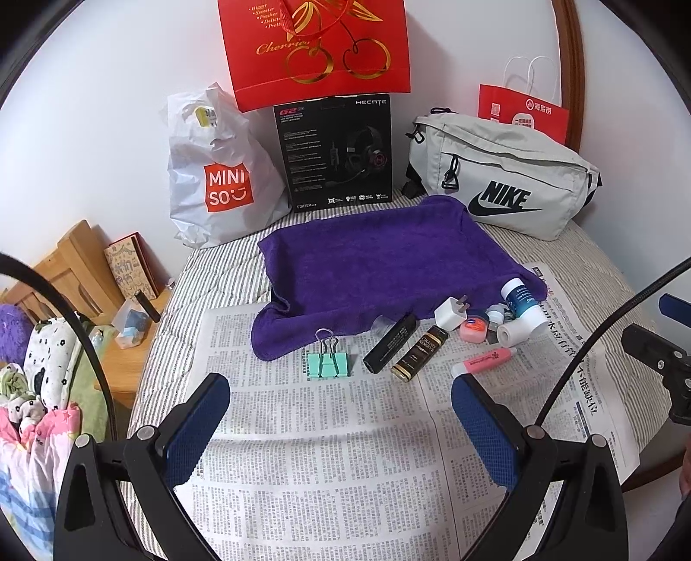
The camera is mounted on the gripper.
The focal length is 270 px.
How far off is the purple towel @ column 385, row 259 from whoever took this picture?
It's 39.2 cm away.
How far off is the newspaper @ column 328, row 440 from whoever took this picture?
It's 22.2 cm away.
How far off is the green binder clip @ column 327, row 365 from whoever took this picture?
It's 27.3 cm away.
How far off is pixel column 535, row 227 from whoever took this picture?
It's 39.2 cm away.
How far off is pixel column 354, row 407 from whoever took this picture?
It's 24.6 cm away.
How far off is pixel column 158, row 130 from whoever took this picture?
It's 42.1 cm away.
